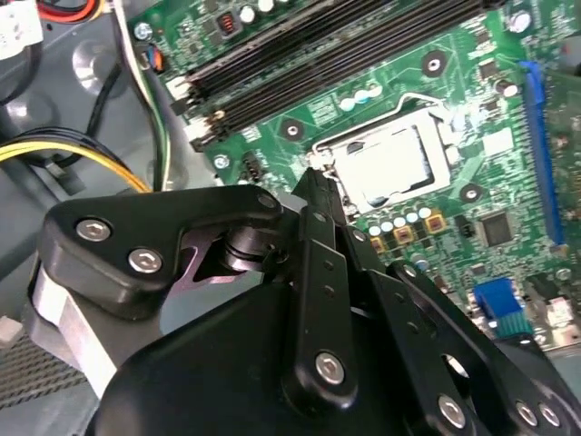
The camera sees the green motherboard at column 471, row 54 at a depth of 6.6 inches.
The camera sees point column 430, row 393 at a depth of 2.7 inches.
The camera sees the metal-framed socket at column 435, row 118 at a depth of 7.2 inches.
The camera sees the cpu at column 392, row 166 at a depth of 7.5 inches.
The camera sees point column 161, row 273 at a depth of 2.8 inches.
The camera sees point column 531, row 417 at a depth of 3.1 inches.
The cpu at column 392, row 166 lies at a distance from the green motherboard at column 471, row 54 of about 2.5 inches.
